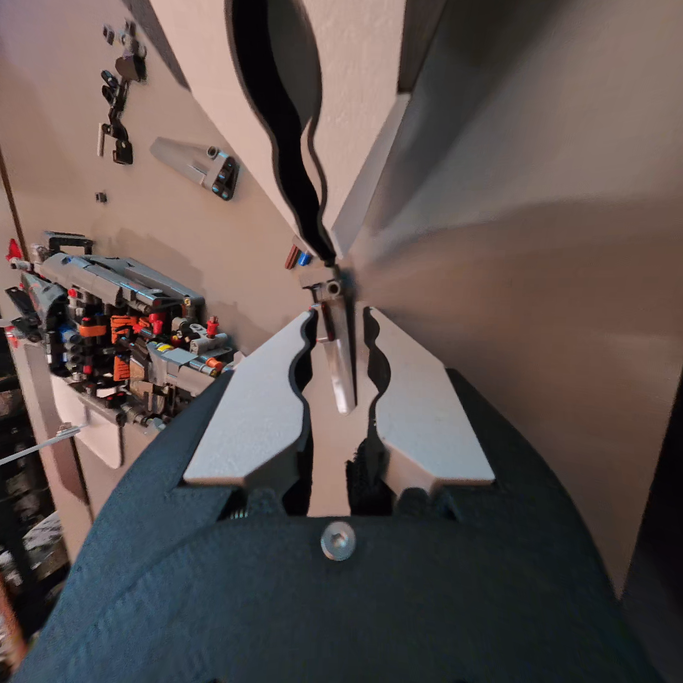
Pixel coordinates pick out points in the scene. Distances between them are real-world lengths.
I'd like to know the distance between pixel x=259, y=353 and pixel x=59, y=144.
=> My estimate is 0.344 m.
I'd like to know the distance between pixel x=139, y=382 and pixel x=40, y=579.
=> My estimate is 2.504 m.
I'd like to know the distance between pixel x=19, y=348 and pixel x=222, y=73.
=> My estimate is 0.618 m.
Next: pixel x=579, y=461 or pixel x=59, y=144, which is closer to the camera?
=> Pixel x=579, y=461 is closer to the camera.
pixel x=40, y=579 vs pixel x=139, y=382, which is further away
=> The more distant is pixel x=40, y=579.
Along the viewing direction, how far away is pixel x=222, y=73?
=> Approximately 0.073 m.
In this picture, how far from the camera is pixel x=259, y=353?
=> Approximately 0.101 m.
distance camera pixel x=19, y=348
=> 0.454 m from the camera.
